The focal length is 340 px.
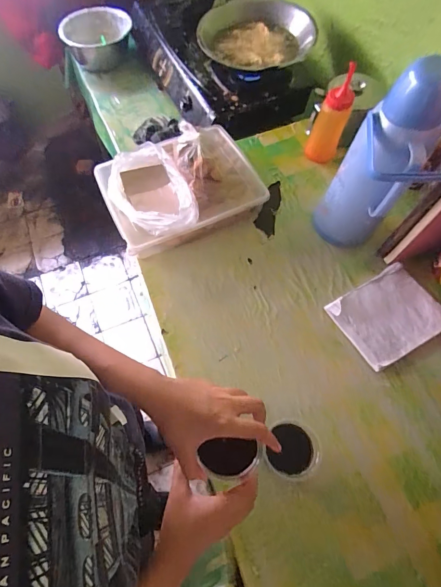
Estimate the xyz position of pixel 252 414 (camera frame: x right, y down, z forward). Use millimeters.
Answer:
(33, 137, 403)

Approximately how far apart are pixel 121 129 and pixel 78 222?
1056mm

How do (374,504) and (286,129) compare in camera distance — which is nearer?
(374,504)

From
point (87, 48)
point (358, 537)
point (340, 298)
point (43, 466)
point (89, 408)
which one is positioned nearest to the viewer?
point (43, 466)

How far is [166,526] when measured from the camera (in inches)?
15.12

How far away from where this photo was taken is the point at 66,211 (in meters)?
2.04

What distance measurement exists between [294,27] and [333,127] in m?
0.47

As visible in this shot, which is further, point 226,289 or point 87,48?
point 87,48

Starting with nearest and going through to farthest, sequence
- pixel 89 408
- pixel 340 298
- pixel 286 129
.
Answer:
pixel 89 408 → pixel 340 298 → pixel 286 129

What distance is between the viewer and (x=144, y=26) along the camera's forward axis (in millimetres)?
1219

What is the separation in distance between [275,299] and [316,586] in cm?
49.7

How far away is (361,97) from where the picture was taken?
93.6cm

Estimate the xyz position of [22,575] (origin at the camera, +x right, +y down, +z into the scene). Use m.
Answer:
(-0.105, 0.148, 0.171)

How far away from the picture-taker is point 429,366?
0.75 meters

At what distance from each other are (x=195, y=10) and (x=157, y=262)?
0.98 meters

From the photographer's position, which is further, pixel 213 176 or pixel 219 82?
pixel 219 82

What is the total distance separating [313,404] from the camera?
2.248ft

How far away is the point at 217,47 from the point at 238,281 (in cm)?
76.8

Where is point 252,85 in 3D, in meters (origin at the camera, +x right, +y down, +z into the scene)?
(0.091, -0.641, 1.074)

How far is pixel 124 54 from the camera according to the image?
1.21 metres

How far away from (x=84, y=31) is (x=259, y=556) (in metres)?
1.65

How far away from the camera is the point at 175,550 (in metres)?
0.39

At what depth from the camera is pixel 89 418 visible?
259mm
